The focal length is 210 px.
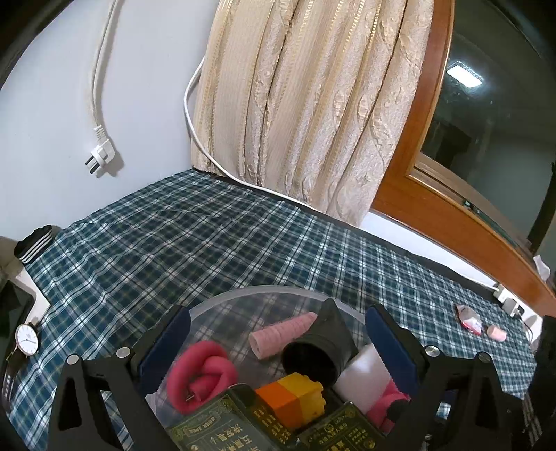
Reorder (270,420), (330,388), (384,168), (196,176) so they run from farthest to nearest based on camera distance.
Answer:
(196,176) > (384,168) > (330,388) > (270,420)

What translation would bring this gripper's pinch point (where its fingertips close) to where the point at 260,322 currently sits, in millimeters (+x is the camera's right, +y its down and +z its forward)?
(-19, 46, 81)

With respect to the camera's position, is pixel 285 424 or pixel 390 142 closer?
pixel 285 424

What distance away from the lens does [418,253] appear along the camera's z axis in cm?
44.8

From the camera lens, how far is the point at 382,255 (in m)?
0.398

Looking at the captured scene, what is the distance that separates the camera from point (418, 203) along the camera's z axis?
394 mm

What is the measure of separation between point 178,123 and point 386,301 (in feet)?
1.713

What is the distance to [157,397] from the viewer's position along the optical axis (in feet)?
0.328

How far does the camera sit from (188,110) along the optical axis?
1.217 feet

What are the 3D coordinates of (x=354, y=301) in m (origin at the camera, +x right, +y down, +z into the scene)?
(0.102, 0.078, 0.272)

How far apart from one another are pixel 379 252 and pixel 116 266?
44.7 centimetres

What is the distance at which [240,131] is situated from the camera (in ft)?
1.277

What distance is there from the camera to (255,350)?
0.171 meters

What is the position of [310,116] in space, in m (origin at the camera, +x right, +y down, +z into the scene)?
(0.055, -0.230, 0.334)

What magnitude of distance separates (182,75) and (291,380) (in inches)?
20.40

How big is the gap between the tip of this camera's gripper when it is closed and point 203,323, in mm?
83

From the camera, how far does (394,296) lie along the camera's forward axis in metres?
0.301

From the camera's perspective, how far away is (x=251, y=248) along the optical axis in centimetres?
30.5

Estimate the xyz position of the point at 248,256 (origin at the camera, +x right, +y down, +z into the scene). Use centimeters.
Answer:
(-4.2, 1.7, 28.9)

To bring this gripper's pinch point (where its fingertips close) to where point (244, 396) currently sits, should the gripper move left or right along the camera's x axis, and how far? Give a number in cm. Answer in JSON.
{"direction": "left", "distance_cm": 2.0}

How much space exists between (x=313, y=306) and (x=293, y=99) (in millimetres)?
351

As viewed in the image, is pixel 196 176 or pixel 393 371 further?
pixel 196 176

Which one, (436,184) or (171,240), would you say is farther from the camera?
(436,184)

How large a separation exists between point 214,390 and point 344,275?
0.244 metres

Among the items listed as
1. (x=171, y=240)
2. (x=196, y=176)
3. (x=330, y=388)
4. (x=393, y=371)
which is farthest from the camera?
(x=196, y=176)

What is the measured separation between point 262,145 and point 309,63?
0.642ft

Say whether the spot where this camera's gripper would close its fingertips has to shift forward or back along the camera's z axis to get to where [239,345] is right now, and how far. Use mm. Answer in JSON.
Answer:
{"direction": "forward", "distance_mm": 53}
